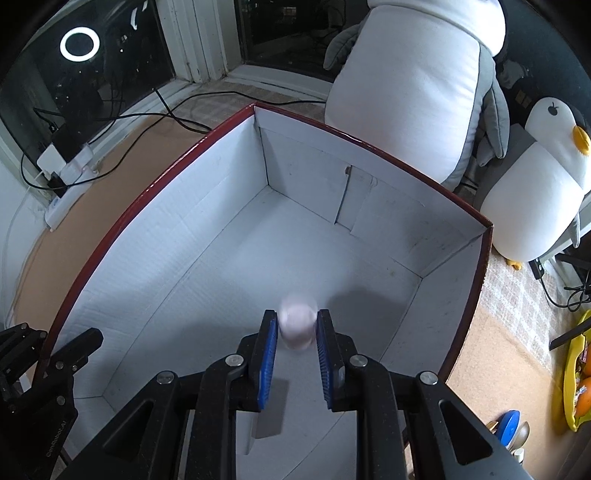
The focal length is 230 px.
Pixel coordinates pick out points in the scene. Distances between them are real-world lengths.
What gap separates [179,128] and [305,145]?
0.888 ft

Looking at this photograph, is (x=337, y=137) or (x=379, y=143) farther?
(x=379, y=143)

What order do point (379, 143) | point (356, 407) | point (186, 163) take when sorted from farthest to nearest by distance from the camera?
point (379, 143)
point (186, 163)
point (356, 407)

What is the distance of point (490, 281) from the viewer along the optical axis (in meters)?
0.190

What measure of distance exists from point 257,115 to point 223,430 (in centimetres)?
18.7

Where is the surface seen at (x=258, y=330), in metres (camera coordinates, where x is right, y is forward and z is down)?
(-0.031, 0.175, 0.073)

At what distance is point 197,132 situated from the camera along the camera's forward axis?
0.979 ft

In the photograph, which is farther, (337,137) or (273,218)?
(273,218)

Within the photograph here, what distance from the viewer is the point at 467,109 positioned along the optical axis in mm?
134

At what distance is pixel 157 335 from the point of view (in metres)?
0.169

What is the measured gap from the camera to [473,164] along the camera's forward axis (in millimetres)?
240

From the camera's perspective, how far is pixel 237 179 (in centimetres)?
19.1

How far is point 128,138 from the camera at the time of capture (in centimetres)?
31.7

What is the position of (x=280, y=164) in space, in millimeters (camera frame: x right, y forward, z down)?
(-14, 198, -68)

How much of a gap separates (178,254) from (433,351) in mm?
195

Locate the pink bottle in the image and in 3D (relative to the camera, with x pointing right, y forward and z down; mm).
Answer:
(298, 325), at (1, 113, 44)

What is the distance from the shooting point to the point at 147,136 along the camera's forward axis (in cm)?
31.1

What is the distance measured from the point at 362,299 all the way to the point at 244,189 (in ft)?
0.476
